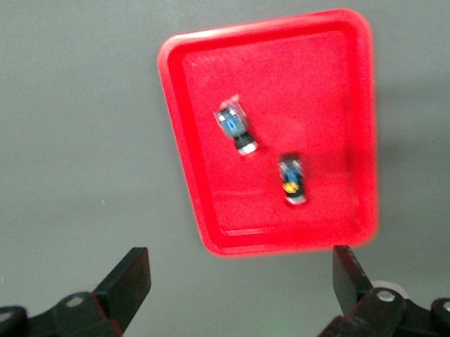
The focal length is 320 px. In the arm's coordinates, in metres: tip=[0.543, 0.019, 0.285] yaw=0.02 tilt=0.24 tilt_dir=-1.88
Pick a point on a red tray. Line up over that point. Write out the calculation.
Red tray: pixel (298, 71)
Where the gripper would land: (270, 127)
Offset right in the picture: about 0.038 m
Offset up in the picture: about 0.077 m
Picture right, in the arm's axes = (cos(yaw), sin(yaw)) = (cos(0.02), sin(0.02)) = (1.000, 0.020)
Picture up, in the arm's axes = (-sin(yaw), cos(yaw)) = (-0.020, 1.000)
Move = offset right * picture right + offset up * picture up = 0.038 * (1.000, 0.020) + 0.077 * (-0.020, 1.000) = (0.036, 0.078) m
Target = tip + move = (0.543, 0.019) + (0.036, 0.078) = (0.579, 0.097) m
Distance to move = sqrt(0.036^2 + 0.078^2) = 0.086 m
Already lined up (within 0.02 m)? 0.086 >= 0.02, so no
